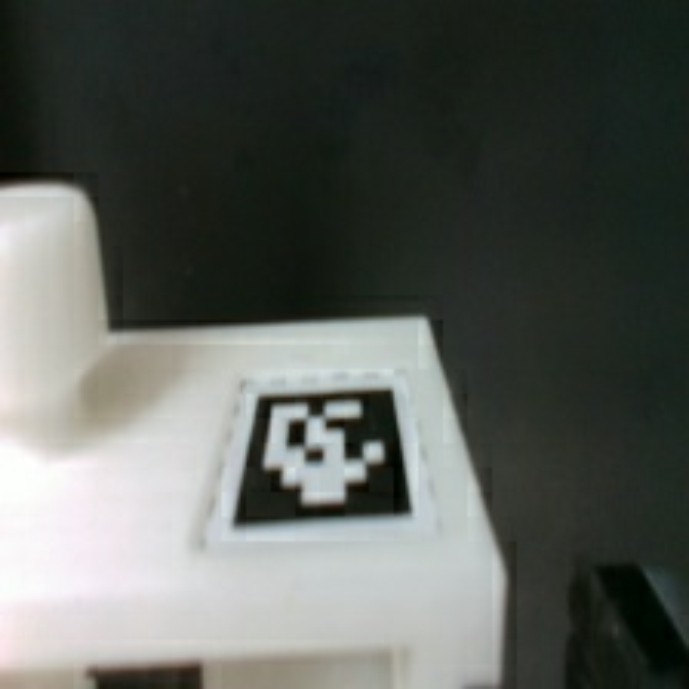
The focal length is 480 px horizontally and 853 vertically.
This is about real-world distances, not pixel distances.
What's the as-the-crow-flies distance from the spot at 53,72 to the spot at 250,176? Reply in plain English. The spot at 250,176 lies at a distance from the spot at 53,72 of about 0.051 m.
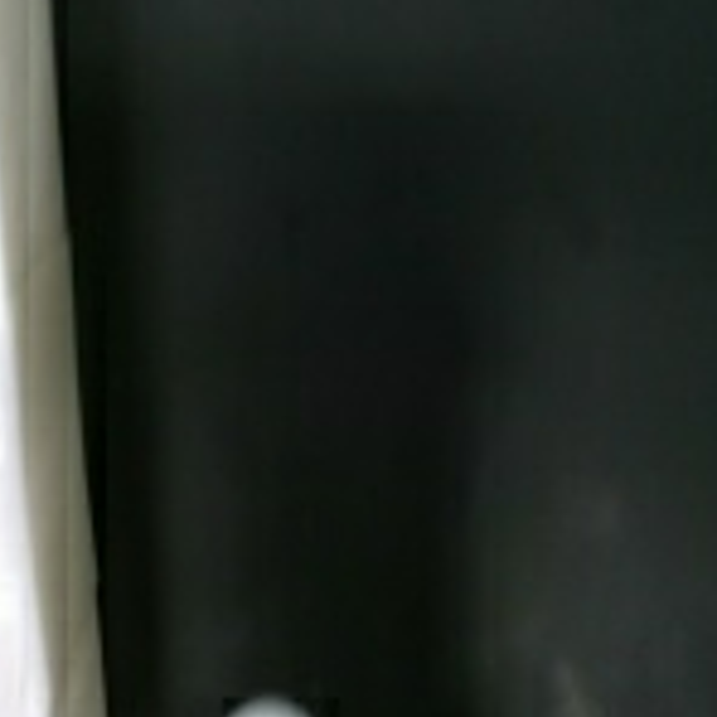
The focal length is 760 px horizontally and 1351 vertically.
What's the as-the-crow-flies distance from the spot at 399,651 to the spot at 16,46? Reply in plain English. The spot at 16,46 lies at a distance from the spot at 399,651 of about 0.119 m.
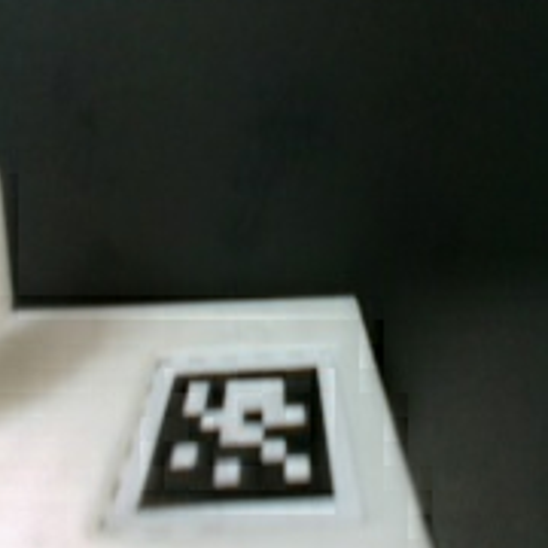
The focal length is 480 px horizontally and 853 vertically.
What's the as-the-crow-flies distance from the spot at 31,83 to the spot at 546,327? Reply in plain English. The spot at 546,327 lies at a distance from the spot at 31,83 of about 0.094 m.
